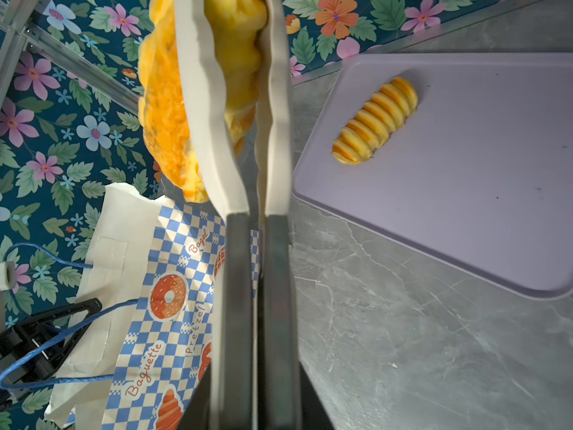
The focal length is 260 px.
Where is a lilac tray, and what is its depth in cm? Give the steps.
Position in the image: (482, 186)
Edges: (450, 54), (450, 264)
Span in pixels = 264 - 54 = 210 px
Actual span: about 29.6 cm
Depth = focal length * actual span / span in pixels = 260 * 29.6 / 210 = 36.6 cm
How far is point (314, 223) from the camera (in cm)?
46.7
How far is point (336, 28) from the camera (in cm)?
47.5
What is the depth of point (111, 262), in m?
0.364
